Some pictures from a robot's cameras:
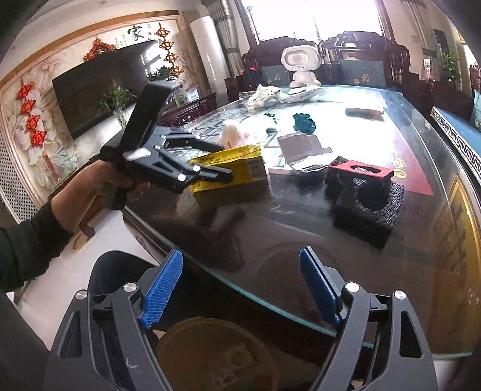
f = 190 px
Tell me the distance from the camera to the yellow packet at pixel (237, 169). 9.9 inches.
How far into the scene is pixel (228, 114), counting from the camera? 27.7 inches.
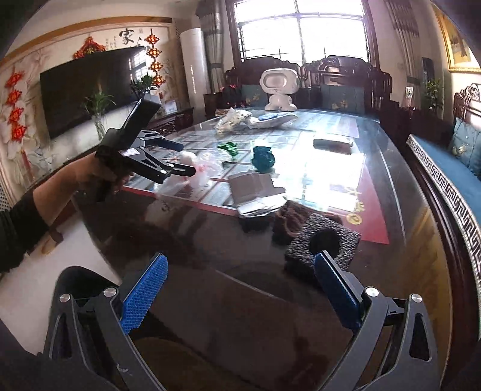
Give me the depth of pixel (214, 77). 89.2 inches.
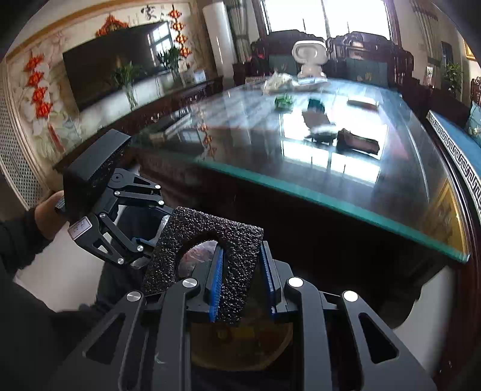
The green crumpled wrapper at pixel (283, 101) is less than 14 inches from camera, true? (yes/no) No.
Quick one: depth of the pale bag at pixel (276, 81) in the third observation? 27.0 inches.
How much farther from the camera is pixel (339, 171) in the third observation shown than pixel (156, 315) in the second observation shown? 3.8 inches.
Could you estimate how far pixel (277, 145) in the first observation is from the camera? 13.7 inches.
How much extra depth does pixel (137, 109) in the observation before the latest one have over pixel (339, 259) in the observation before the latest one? 1.7 inches.
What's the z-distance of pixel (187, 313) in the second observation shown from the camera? 6.0 inches.
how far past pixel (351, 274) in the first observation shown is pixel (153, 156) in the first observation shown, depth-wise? 2.4 inches.
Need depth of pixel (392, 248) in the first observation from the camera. 4.9 inches.
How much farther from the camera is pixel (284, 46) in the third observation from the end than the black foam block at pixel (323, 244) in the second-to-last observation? 57.0 inches.
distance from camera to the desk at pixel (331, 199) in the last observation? 8.2 inches.
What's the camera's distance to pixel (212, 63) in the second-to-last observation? 84.1 inches.
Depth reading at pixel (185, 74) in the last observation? 78.1 inches.
